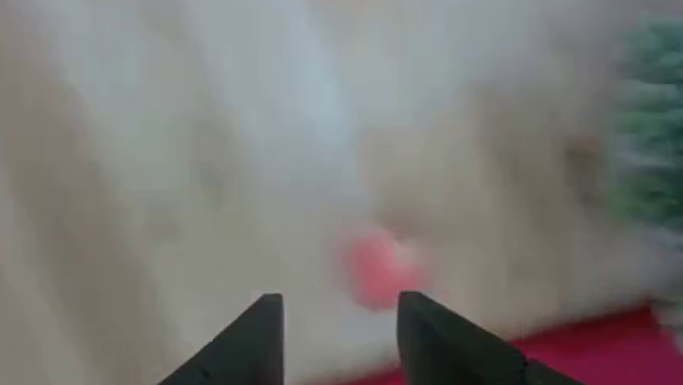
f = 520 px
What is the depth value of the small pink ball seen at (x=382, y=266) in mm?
Approximately 204 mm
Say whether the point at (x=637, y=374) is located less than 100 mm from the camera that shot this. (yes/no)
No
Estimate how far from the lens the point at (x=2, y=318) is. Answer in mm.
Approximately 179 mm
